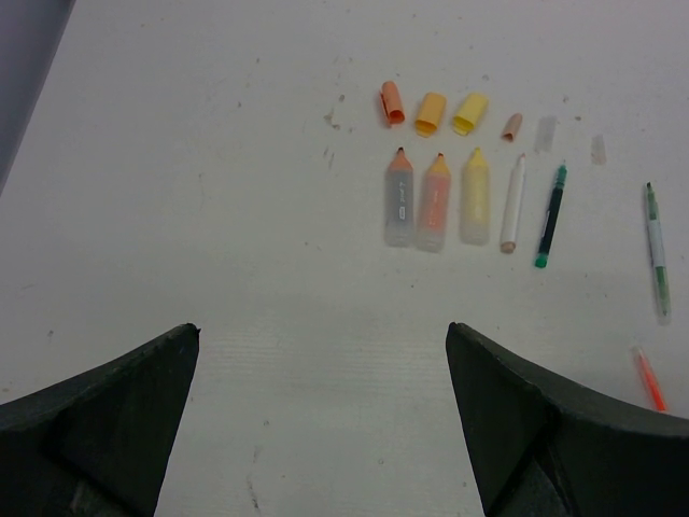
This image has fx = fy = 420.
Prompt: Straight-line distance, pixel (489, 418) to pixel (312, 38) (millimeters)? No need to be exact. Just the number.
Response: 470

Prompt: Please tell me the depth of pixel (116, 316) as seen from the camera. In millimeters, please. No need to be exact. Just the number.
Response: 348

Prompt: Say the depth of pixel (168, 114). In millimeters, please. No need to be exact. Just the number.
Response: 421

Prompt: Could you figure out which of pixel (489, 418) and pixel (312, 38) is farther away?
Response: pixel (312, 38)

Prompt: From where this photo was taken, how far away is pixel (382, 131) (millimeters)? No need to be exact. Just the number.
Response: 427

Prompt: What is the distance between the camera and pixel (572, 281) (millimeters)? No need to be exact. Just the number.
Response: 380

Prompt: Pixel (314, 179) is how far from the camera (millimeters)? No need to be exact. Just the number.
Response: 403

